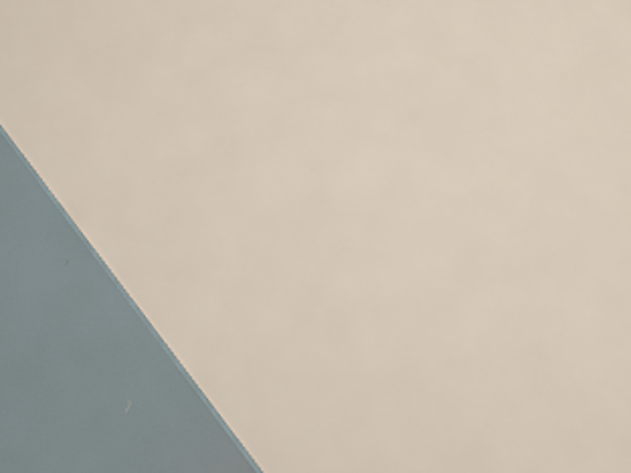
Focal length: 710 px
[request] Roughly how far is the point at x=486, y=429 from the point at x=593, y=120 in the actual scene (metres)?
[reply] About 0.61m.
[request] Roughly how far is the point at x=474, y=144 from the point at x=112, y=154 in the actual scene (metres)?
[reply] About 0.65m.
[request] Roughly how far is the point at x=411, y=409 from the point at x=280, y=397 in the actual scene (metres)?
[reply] About 0.20m.
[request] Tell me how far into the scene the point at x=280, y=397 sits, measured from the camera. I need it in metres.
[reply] About 1.09m.
